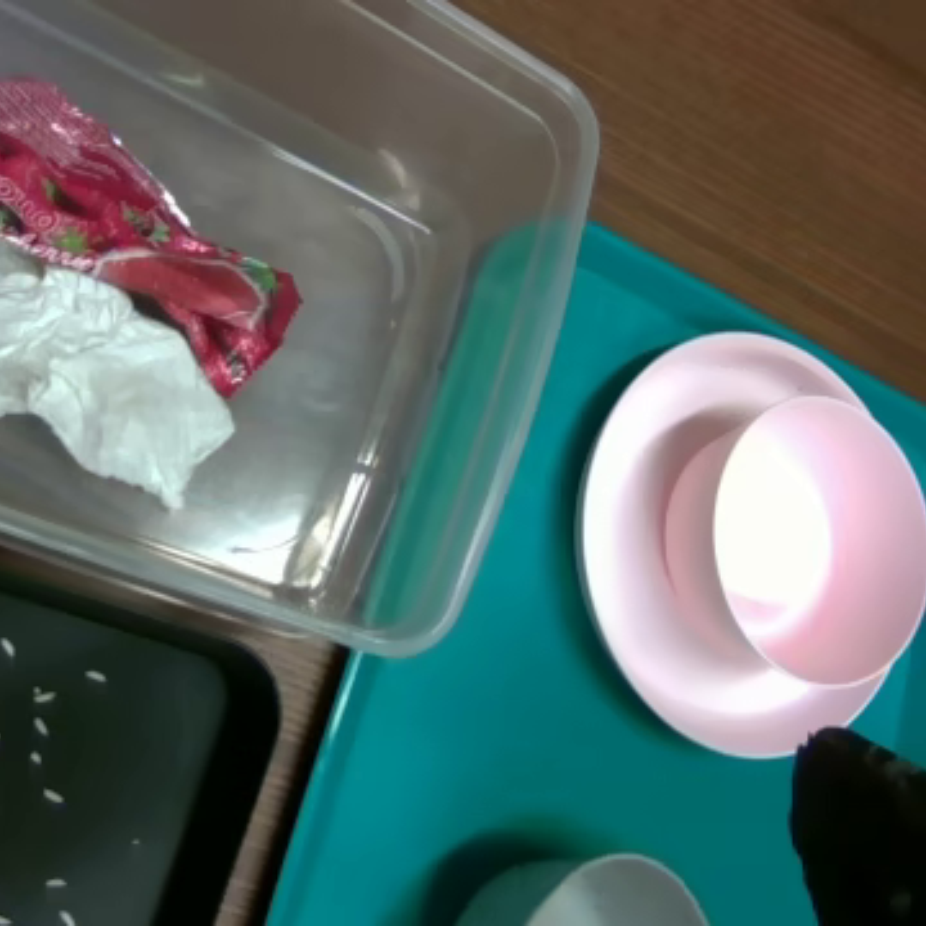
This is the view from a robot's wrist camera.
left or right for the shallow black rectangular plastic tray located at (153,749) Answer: Left.
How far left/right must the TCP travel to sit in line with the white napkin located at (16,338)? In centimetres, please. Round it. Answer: 12cm to the left to line up with the white napkin located at (16,338).
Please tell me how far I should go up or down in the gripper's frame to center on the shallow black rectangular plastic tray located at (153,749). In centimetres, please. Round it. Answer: The up/down move of the end effector in its own frame that lines it up with the shallow black rectangular plastic tray located at (153,749) is 14cm down.
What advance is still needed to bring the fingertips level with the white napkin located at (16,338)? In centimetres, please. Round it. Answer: Something like 18cm.
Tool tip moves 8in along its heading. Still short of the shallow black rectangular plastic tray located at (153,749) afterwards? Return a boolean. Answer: false
